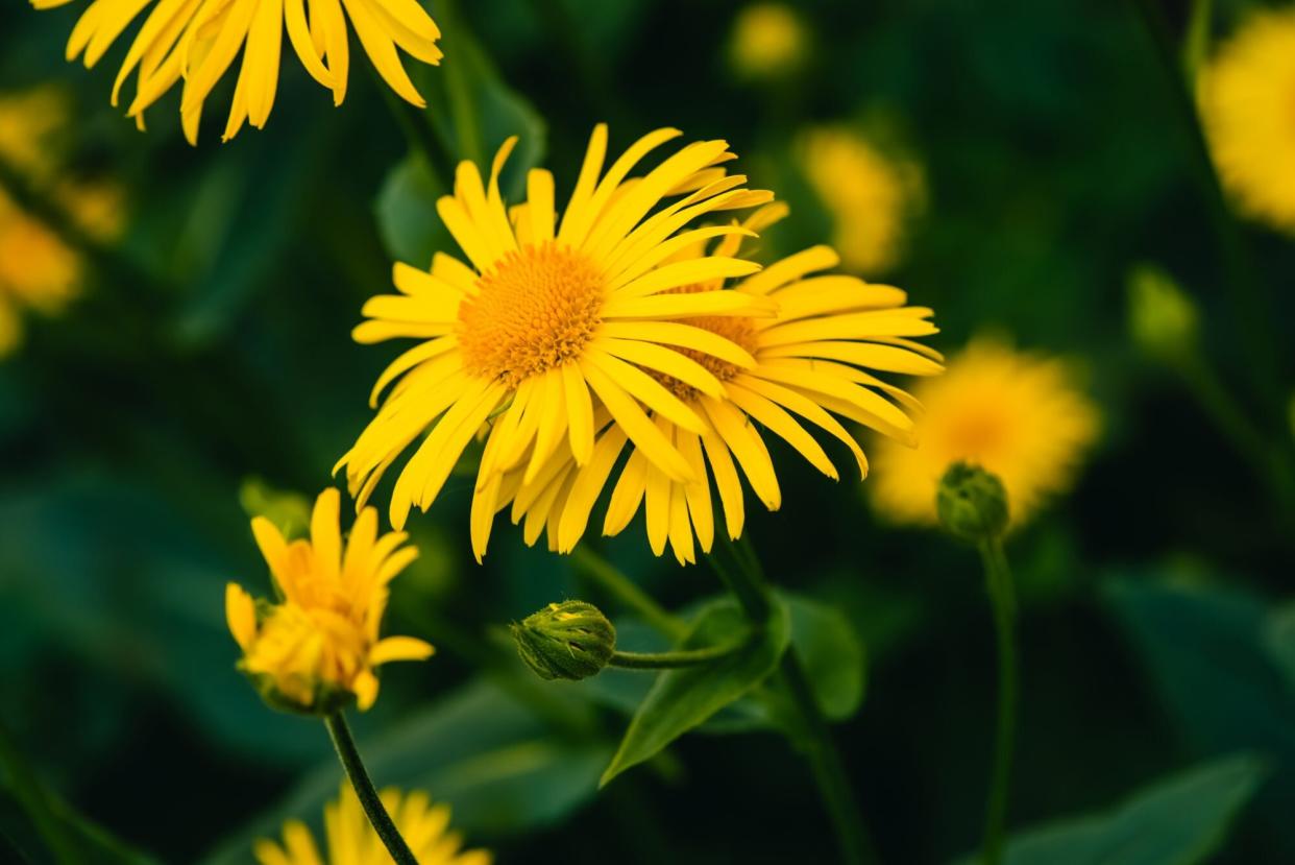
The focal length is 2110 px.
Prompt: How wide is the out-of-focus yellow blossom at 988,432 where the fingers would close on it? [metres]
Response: roughly 0.047 m

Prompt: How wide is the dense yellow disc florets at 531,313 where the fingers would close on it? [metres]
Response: roughly 0.019 m

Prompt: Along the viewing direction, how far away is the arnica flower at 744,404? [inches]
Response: roughly 9.2 in

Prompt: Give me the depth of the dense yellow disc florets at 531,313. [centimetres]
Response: roughly 23.8 cm

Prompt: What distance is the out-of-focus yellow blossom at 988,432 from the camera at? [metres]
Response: roughly 0.432 m

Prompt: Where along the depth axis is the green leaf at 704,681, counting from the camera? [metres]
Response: roughly 0.246 m

